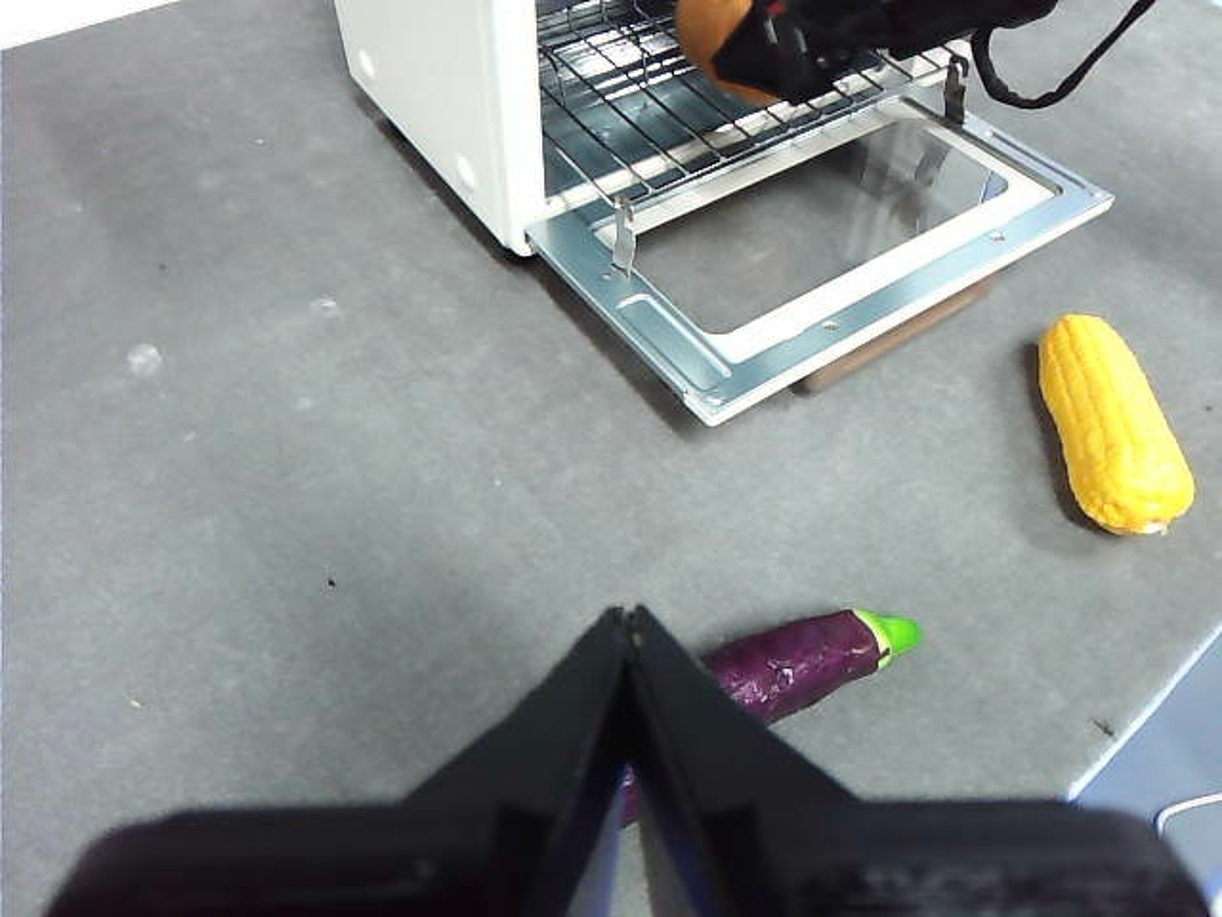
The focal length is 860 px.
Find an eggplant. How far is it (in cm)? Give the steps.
Location: (783, 669)
Edge pixels: (800, 622), (832, 691)
Apparent size = √((832 − 800)² + (691 − 622)²) = 76 px
Actual size ≈ 2.8 cm
Distance from the camera = focal length × actual size / apparent size = 860 × 2.8 / 76 = 31.7 cm
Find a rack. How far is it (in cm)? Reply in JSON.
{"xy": [638, 125], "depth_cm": 53.7}
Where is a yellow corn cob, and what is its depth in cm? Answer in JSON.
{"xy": [1131, 478], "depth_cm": 38.0}
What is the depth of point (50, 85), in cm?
58.5
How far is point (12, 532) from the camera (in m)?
0.383
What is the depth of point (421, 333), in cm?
46.5
